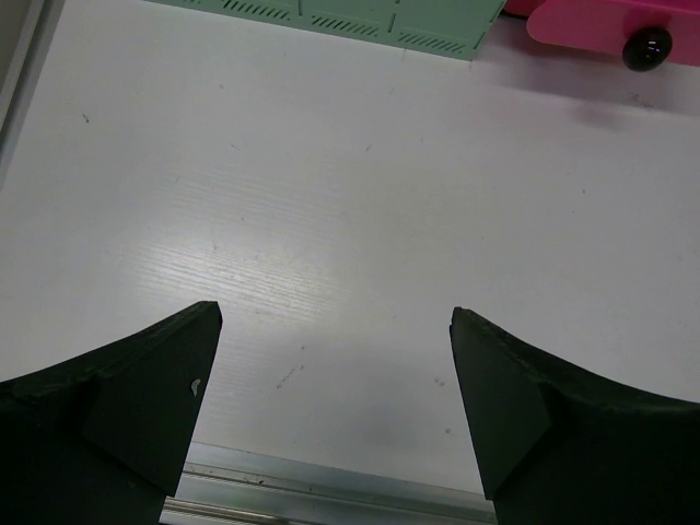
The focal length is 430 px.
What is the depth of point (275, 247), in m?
0.363
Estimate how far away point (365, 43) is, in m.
0.397
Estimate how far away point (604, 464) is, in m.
0.061
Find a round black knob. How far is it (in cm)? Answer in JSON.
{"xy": [648, 48], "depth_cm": 31.1}
